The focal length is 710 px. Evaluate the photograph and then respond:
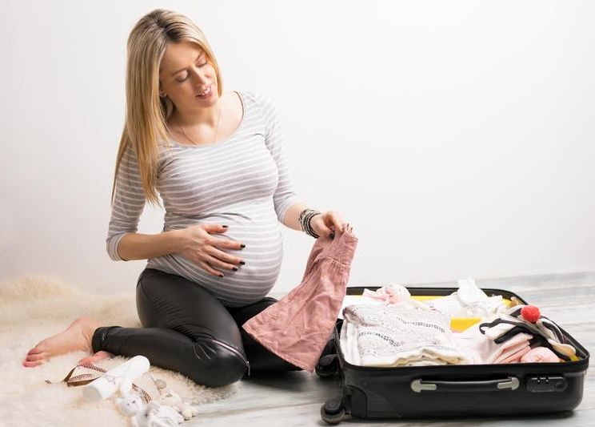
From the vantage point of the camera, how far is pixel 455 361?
1673mm

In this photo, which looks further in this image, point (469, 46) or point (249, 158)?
point (469, 46)

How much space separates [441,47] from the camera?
3.04 metres

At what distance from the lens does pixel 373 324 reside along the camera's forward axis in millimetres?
1897

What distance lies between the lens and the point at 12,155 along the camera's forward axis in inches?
113

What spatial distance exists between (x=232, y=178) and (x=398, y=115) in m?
1.23

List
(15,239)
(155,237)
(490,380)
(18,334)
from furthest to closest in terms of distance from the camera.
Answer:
1. (15,239)
2. (18,334)
3. (155,237)
4. (490,380)

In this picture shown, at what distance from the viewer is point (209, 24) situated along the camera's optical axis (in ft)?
9.41

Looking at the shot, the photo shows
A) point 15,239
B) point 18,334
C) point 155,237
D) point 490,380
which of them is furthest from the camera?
point 15,239

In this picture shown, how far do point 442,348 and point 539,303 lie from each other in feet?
3.84

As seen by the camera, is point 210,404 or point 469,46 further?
point 469,46

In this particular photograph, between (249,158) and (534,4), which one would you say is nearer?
(249,158)

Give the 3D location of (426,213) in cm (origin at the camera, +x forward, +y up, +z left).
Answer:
(315, 0, -57)

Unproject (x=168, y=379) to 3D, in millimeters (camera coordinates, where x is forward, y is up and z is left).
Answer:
(1857, -430, 336)

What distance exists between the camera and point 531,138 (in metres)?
3.15

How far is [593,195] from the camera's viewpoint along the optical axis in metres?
3.24

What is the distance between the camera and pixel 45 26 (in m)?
2.80

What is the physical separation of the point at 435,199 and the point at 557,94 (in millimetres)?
703

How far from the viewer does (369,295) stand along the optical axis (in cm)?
224

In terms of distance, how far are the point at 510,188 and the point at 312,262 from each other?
1479 mm

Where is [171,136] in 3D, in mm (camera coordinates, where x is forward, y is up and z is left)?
(2066, 222, 364)

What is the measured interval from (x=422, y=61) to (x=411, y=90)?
0.43ft

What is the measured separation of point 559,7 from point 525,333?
1.88 meters
